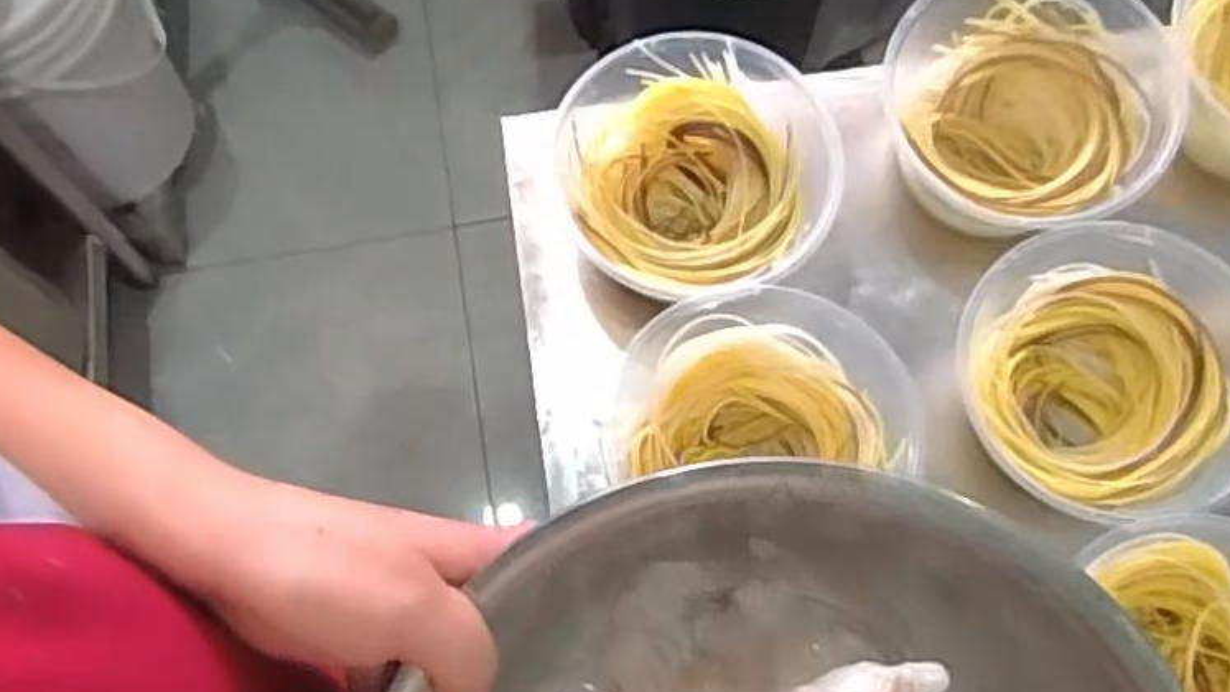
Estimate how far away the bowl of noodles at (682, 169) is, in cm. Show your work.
Edges: (556, 167), (842, 167)
Physical span ~ 17.4 cm
Apparent span = 842 - 556 = 286 px
Focal length ~ 1030 px
Depth = focal length * physical span / apparent span = 1030 * 17.4 / 286 = 62.7 cm
